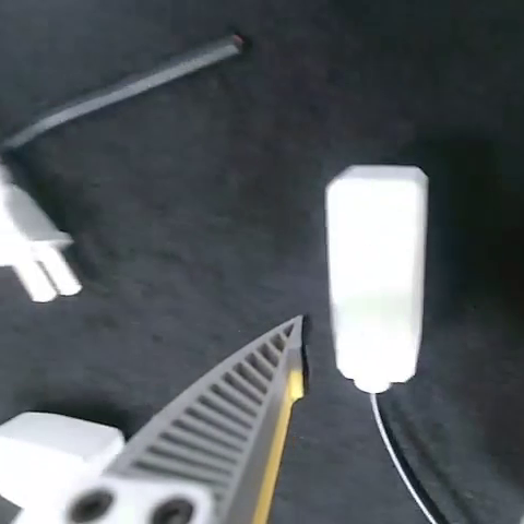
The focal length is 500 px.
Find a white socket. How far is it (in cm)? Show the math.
Pixel: (377, 273)
Edges: (329, 279), (424, 279)
Size in pixels = 424 - 329 = 95 px
Physical size ≈ 2.2 cm
Distance = focal length · physical size / size in pixels = 500 · 2.2 / 95 = 11.6 cm
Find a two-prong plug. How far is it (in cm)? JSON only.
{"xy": [28, 246], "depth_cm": 15.5}
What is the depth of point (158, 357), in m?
0.171
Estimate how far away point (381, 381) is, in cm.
12.8
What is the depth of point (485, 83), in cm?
12.4
